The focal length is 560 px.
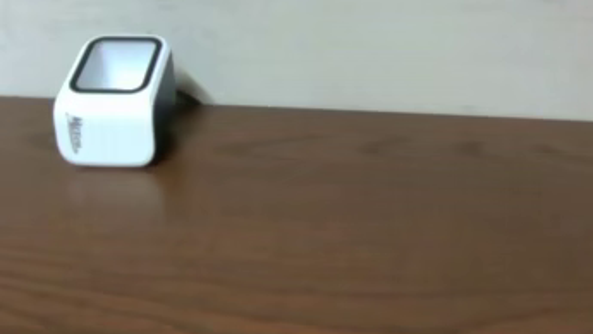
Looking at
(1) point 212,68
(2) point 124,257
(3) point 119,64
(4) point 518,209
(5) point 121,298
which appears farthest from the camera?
(1) point 212,68

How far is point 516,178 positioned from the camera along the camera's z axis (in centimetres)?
47.5

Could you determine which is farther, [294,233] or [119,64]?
[119,64]

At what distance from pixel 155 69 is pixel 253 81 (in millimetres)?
135

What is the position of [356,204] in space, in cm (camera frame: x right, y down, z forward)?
(4.8, 3.0, 44.5)

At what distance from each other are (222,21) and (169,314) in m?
0.34

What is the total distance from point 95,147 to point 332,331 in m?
0.28

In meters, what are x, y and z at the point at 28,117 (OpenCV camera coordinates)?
(-0.282, -0.051, 0.599)

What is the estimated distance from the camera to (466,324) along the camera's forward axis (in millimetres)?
327

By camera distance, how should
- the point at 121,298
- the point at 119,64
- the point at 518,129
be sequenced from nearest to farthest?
1. the point at 121,298
2. the point at 119,64
3. the point at 518,129

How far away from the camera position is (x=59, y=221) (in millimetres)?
431

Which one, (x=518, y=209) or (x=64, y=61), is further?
(x=64, y=61)

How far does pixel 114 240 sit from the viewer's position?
1.344 ft

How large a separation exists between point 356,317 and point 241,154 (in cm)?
23.2

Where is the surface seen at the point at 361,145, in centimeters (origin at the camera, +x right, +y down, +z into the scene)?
(6.3, -2.0, 53.2)

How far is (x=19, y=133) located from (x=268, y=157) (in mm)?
257

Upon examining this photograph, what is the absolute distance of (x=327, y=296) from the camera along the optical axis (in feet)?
1.15

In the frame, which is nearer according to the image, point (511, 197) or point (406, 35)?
point (511, 197)

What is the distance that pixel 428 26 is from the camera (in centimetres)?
55.5

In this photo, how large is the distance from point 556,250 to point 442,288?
0.10m

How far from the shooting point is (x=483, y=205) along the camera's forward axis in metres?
0.44

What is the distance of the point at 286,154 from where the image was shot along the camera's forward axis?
52.1 cm

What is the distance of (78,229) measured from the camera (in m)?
0.42
